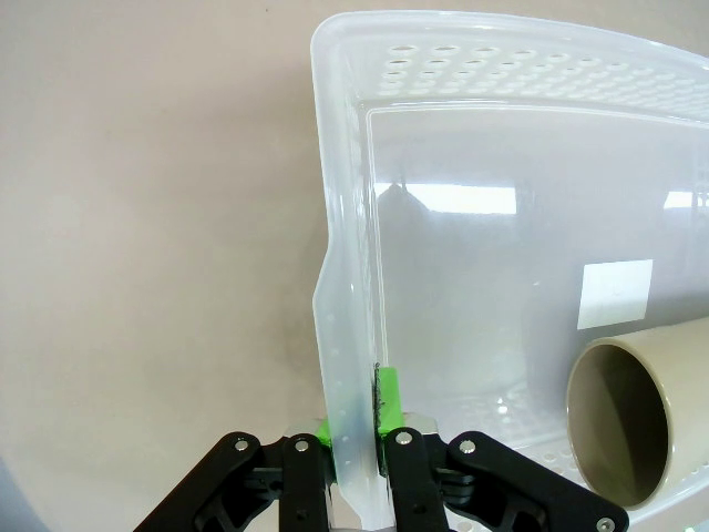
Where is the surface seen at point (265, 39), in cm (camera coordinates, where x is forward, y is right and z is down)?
(16.0, -4.1, -10.7)

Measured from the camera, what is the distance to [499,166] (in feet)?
0.561

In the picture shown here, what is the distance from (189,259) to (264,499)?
12.7cm

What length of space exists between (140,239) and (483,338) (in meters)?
0.184

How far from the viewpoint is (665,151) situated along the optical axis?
0.537ft

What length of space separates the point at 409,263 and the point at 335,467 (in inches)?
3.98

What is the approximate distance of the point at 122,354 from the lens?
8.24 inches

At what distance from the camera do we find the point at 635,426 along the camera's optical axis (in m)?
0.171

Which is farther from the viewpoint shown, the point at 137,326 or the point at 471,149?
the point at 137,326

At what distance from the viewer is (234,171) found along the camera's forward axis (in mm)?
179

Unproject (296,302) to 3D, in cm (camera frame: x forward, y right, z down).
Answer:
(19.6, -2.8, 1.5)

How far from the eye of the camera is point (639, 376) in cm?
18.0

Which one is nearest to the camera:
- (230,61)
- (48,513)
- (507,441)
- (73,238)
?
(230,61)

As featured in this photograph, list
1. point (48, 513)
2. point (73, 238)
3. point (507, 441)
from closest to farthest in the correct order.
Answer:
point (73, 238)
point (507, 441)
point (48, 513)

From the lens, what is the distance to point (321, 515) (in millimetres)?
83

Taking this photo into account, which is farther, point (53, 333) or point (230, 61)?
point (53, 333)

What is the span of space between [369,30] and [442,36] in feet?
0.068

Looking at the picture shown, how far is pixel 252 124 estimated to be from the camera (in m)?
0.172

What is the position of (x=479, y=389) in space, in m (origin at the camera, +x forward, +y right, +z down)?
(0.203, 0.068, 0.064)

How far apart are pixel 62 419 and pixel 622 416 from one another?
372mm

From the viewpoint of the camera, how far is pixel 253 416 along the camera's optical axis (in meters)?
0.217

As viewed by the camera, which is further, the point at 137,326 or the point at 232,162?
the point at 137,326

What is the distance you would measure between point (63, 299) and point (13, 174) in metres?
0.087
